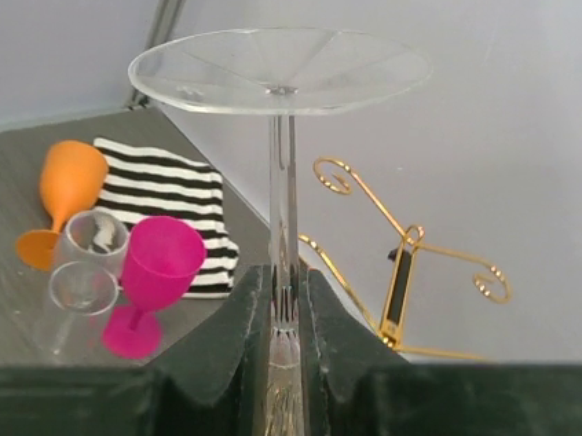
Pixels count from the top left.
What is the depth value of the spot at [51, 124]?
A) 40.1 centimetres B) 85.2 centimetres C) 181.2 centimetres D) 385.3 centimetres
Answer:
B)
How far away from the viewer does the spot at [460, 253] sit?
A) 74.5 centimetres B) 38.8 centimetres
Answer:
A)
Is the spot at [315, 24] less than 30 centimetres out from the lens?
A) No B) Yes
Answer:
A)
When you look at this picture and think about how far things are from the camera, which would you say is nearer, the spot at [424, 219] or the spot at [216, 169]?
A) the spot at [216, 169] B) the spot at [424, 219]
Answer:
B)
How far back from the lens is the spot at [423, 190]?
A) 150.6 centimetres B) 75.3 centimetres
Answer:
B)
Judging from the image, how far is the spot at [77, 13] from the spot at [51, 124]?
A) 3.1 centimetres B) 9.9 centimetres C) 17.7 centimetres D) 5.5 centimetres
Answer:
C)
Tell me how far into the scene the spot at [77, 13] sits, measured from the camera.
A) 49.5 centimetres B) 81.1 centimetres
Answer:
B)
